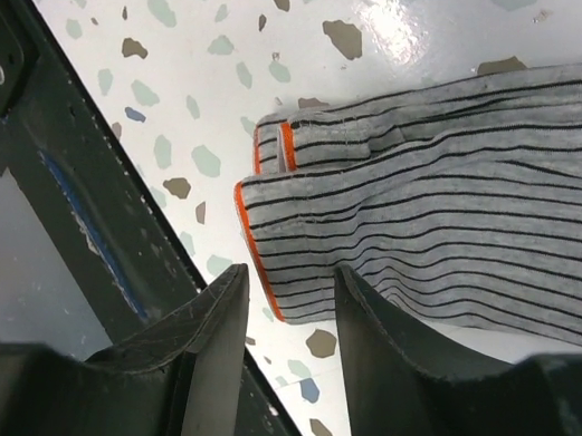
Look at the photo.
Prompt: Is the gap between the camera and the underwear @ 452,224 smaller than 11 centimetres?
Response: no

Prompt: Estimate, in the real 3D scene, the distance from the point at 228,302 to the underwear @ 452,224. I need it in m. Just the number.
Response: 0.082

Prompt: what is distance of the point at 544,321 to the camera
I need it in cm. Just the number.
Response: 14.4

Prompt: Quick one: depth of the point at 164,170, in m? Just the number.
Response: 0.238

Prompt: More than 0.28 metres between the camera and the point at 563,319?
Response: no

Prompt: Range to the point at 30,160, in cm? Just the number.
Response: 30.1

